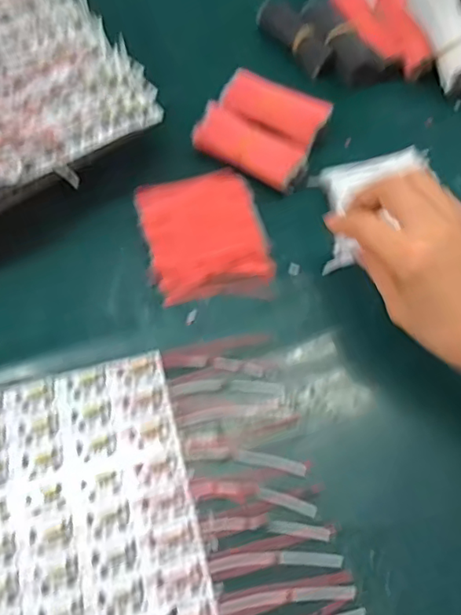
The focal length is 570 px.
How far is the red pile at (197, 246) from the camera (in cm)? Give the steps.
Opposite edges: (192, 177), (220, 293)
Physical size ≈ 9.1 cm
Size in the image = √((220 − 192)² + (293 − 177)²) = 119 px
Depth = focal length × physical size / size in the image = 570 × 9.1 / 119 = 43.6 cm
